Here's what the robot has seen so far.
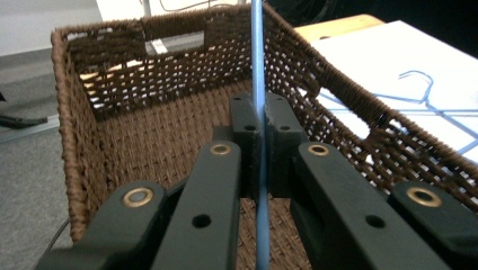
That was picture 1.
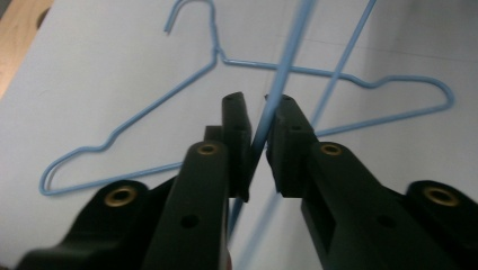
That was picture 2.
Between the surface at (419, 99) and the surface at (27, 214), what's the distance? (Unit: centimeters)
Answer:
The real-world distance between the surface at (419, 99) and the surface at (27, 214) is approximately 39 cm.
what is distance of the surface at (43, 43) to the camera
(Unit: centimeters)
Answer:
The surface at (43, 43) is at a depth of 30 cm.
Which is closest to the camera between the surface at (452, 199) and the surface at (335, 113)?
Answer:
Of the surface at (452, 199) and the surface at (335, 113), the shallower in depth is the surface at (452, 199).
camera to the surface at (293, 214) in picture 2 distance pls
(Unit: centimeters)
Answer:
Looking through the camera, the surface at (293, 214) in picture 2 is about 21 cm away.
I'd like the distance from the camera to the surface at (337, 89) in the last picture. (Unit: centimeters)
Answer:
From where the picture was taken, the surface at (337, 89) in the last picture is about 23 cm away.
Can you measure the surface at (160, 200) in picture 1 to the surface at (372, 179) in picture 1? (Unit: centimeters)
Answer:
The 3D distance between the surface at (160, 200) in picture 1 and the surface at (372, 179) in picture 1 comes to 25 cm.
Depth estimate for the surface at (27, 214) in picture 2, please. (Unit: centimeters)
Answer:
From where the picture was taken, the surface at (27, 214) in picture 2 is about 24 cm away.
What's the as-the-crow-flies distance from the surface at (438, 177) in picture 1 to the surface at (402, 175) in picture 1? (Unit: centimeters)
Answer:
The surface at (402, 175) in picture 1 lies at a distance from the surface at (438, 177) in picture 1 of about 3 cm.
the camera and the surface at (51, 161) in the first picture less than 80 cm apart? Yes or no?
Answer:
No.
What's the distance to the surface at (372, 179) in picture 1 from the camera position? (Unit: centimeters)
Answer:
The camera is separated from the surface at (372, 179) in picture 1 by 25 cm.
